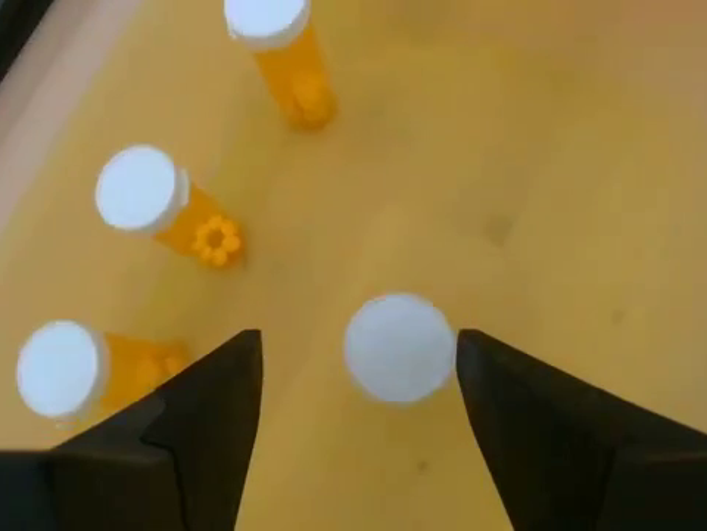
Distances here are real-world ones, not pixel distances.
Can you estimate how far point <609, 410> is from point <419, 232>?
12.0 cm

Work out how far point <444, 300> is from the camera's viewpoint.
17.8 cm

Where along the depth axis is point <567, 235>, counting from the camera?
17.8 cm

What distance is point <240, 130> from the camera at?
20.4 cm

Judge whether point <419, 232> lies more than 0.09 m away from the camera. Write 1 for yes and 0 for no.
1

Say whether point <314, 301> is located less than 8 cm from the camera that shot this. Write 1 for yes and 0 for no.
0

